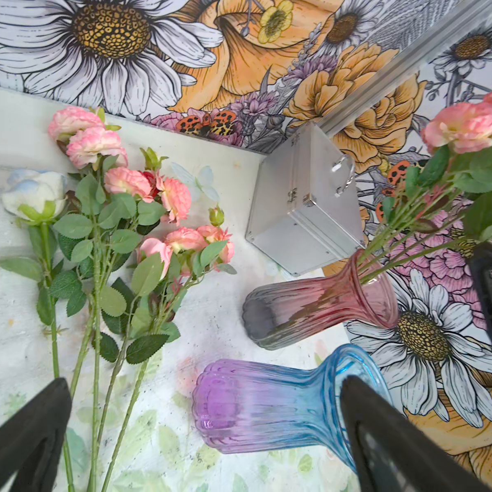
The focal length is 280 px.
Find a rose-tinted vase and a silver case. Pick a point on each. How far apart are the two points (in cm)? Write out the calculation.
Rose-tinted vase: at (287, 310), depth ≈ 43.3 cm
Silver case: at (304, 224), depth ≈ 50.5 cm
Gap in the image plane ≈ 13.9 cm
Depth gap = 50.5 - 43.3 = 7.2 cm
Total distance = √(gap in the image plane² + depth gap²) = √(13.9² + 7.2²) = 15.7 cm
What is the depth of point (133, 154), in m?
0.487
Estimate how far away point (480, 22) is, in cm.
51.9
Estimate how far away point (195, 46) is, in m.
0.444
